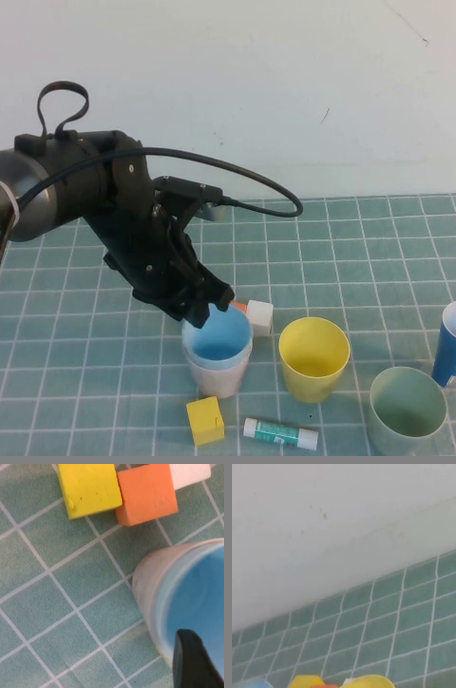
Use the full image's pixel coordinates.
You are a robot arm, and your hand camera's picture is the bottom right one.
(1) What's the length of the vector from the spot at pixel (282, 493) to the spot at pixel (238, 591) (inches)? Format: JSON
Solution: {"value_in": 7.3}
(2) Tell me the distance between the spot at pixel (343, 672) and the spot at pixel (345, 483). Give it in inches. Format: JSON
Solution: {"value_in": 8.6}
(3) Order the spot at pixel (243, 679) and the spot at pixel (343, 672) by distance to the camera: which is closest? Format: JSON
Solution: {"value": "spot at pixel (343, 672)"}
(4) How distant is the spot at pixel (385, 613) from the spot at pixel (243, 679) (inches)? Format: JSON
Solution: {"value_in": 8.3}
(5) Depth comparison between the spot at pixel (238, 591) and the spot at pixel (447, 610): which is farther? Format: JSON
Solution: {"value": "spot at pixel (238, 591)"}
